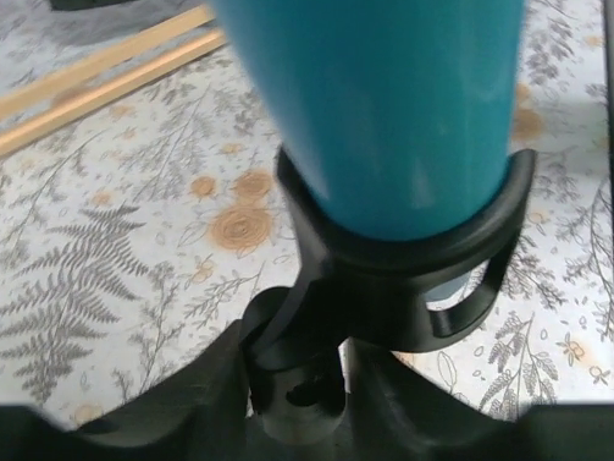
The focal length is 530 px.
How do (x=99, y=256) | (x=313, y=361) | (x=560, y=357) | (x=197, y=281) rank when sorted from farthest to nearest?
1. (x=99, y=256)
2. (x=197, y=281)
3. (x=560, y=357)
4. (x=313, y=361)

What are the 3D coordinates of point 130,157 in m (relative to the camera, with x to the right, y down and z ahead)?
(-0.146, -0.060, 0.436)

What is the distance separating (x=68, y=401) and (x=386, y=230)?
27.1 centimetres

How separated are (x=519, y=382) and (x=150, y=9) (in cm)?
56.7

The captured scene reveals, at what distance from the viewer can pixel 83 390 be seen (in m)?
0.295

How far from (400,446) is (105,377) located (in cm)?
27.7

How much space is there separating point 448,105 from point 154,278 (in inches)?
12.08

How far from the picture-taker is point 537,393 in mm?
260

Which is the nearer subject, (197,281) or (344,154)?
(344,154)

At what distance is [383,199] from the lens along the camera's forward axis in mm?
79

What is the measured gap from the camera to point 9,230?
0.395m

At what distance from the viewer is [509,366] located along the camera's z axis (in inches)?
10.69

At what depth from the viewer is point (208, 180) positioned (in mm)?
403

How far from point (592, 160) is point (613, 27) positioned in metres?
0.181

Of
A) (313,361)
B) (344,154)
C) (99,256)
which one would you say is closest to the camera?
(344,154)

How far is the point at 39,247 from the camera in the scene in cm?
37.8

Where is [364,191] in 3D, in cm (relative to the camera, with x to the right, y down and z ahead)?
(0.8, -0.6, 7.8)

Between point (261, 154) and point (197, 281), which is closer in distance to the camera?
point (197, 281)

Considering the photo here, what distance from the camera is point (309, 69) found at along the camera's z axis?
2.35 inches

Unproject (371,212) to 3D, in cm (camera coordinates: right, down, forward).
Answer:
(1.0, -0.3, 8.3)

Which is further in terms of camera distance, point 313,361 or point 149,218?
point 149,218

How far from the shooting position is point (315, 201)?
91 millimetres

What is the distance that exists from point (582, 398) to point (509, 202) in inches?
8.58
